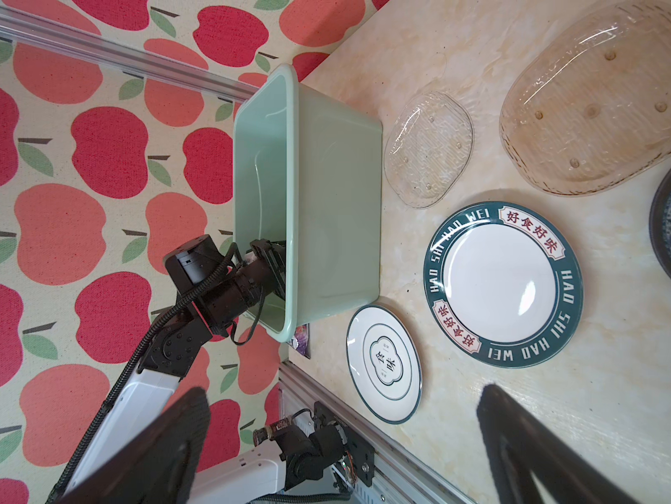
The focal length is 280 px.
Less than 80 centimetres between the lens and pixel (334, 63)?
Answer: Yes.
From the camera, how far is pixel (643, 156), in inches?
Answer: 9.2 inches.
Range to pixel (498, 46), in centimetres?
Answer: 32.4 centimetres.
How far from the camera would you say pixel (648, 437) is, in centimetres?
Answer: 24.2 centimetres.
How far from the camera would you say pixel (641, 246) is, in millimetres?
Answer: 239 millimetres.
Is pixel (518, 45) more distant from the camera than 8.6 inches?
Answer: Yes.
